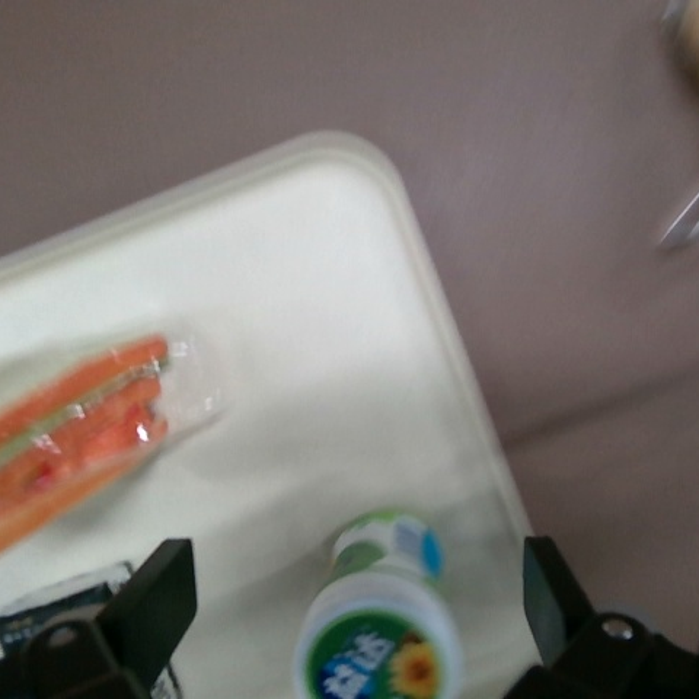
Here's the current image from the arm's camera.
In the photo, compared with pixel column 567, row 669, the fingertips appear higher.
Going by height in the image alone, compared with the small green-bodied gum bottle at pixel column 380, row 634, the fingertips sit higher.
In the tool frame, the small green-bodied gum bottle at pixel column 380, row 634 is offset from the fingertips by 0.1 inches right, 1.5 inches down and 0.6 inches forward.
